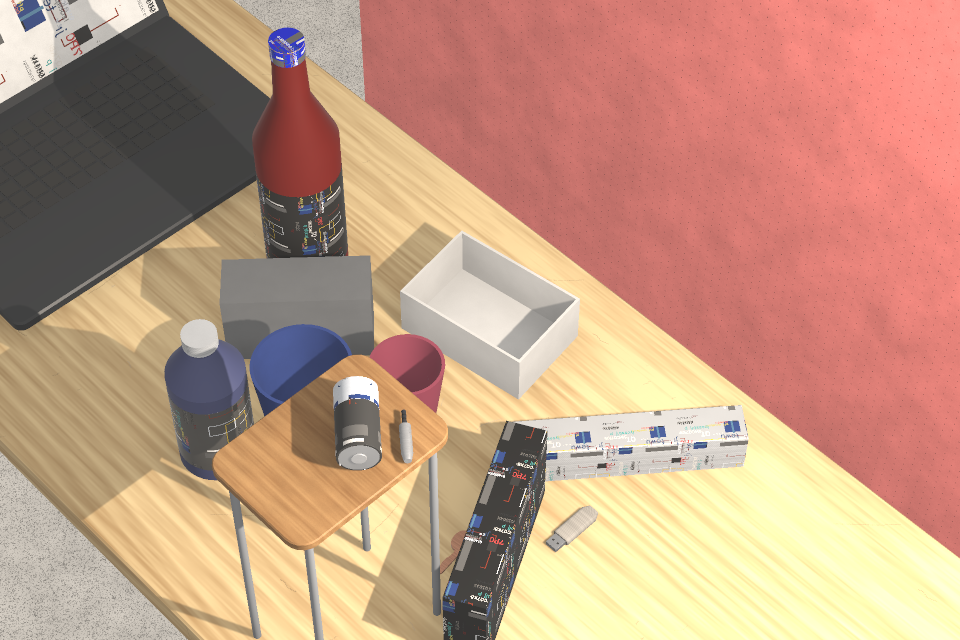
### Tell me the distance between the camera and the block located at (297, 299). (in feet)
Around 5.9 ft.

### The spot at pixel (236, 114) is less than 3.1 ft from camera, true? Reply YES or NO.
NO.

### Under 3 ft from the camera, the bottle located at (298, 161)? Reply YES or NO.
NO.

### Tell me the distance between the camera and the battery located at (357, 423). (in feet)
Around 4.8 ft.

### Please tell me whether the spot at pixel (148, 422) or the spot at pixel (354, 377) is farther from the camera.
The spot at pixel (148, 422).

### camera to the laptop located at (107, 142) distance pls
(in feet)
Around 6.6 ft.

